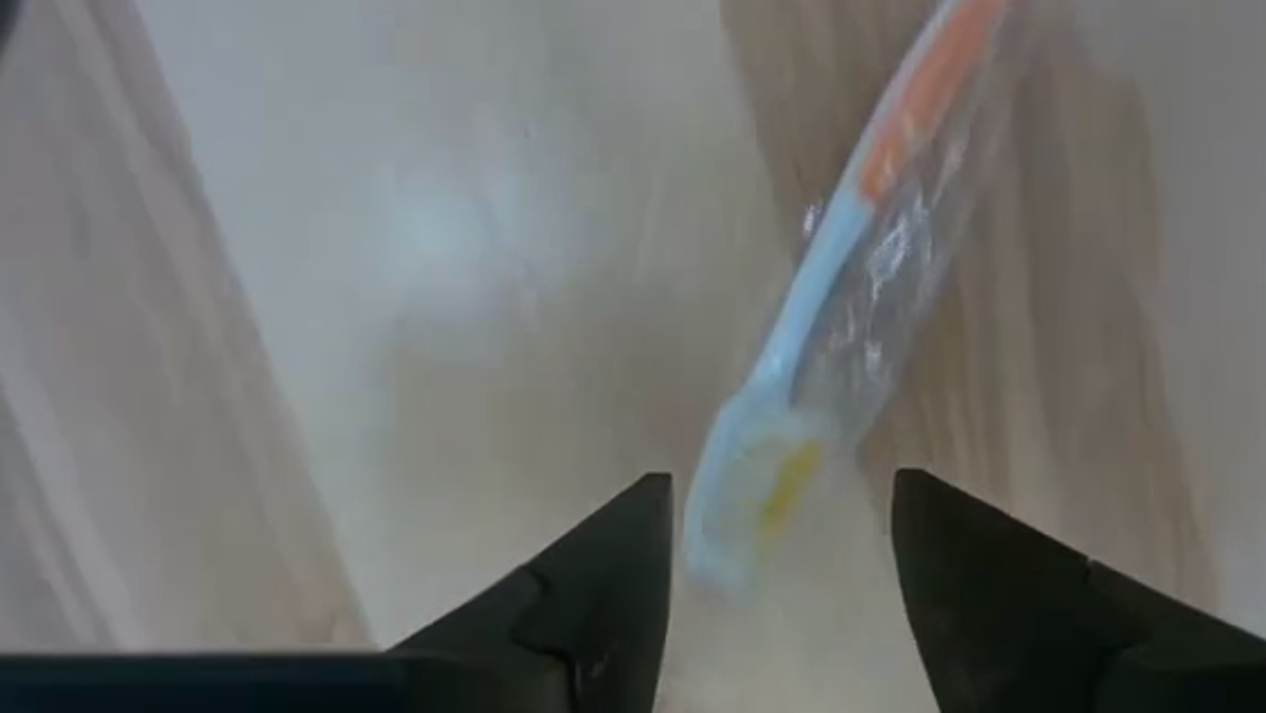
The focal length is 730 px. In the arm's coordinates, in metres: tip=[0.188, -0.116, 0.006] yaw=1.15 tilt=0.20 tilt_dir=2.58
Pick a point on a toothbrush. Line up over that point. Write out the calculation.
Toothbrush: at (768, 441)
Going straight down, the gripper lands at: (779, 462)
Offset right in the picture ≈ -0.003 m
Offset up in the picture ≈ 0.003 m
Picture right, in the arm's axes = (cos(yaw), sin(yaw)) = (cos(1.15), sin(1.15)) = (0.408, 0.913)
Picture up, in the arm's axes = (-sin(yaw), cos(yaw)) = (-0.913, 0.408)
Move = offset right * picture right + offset up * picture up = -0.003 * (0.408, 0.913) + 0.003 * (-0.913, 0.408) = (-0.004, -0.002) m
New position = tip + move = (0.188, -0.116) + (-0.004, -0.002) = (0.184, -0.118) m
Length of the move = sqrt((-0.004)^2 + (-0.002)^2) = 0.004 m
Lined up to begin with (within 0.02 m)? 0.004 < 0.02, so yes
